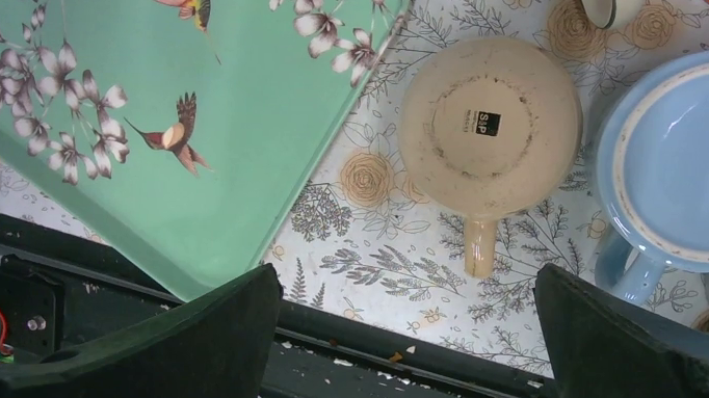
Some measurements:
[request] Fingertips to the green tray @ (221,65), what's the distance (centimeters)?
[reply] 26.2
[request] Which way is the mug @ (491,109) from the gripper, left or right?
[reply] right
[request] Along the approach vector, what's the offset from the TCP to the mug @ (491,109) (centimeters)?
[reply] 9.5
